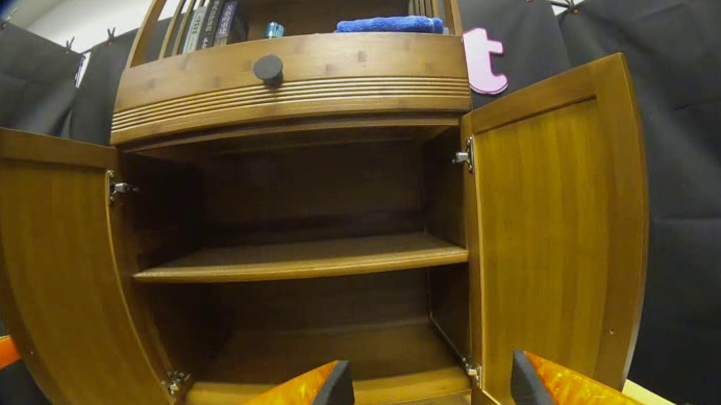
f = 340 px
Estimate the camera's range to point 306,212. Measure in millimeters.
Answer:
about 817 mm
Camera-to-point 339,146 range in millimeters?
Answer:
about 819 mm
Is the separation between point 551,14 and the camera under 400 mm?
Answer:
no
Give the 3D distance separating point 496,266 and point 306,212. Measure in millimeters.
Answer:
about 523 mm
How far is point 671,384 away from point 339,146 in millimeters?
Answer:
about 1340 mm
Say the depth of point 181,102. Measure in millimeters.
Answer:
about 435 mm
